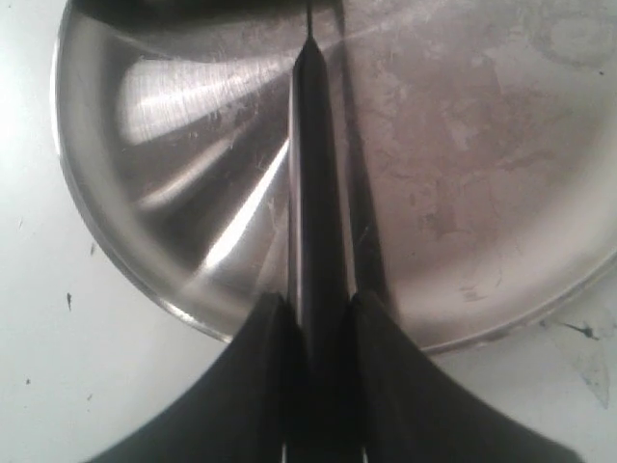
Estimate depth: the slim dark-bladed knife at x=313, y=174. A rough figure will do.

13 cm.

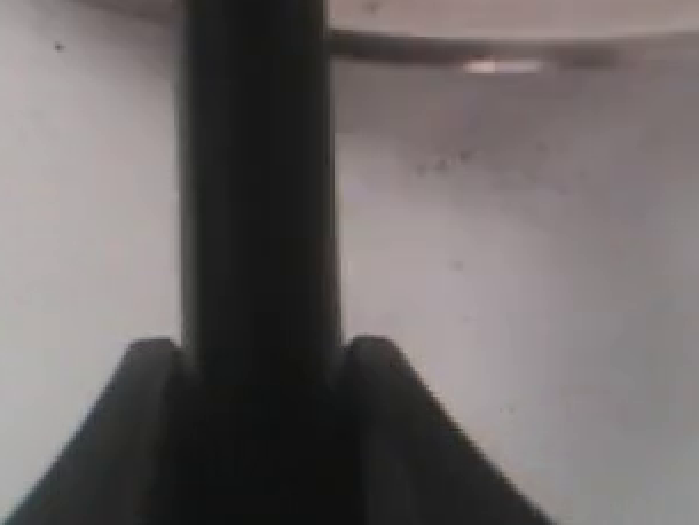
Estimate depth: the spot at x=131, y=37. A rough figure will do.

12 cm.

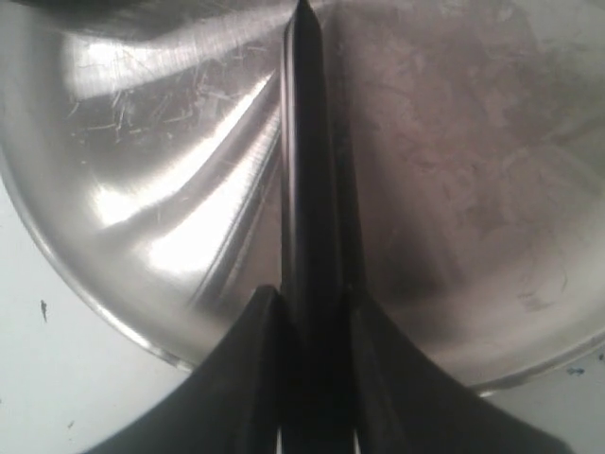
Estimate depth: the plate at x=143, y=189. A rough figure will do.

16 cm.

